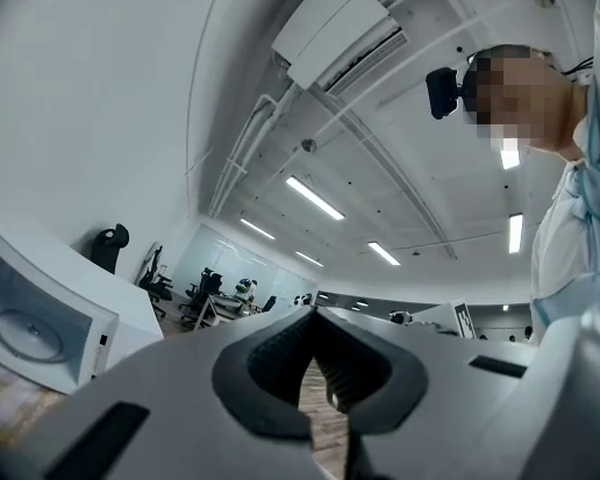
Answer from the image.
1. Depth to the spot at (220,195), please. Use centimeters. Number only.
388.6
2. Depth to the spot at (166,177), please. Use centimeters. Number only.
164.5
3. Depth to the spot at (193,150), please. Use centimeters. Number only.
185.9
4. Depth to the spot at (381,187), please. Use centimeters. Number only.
305.7
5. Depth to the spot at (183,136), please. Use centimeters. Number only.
137.6
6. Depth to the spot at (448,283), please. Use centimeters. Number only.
368.9
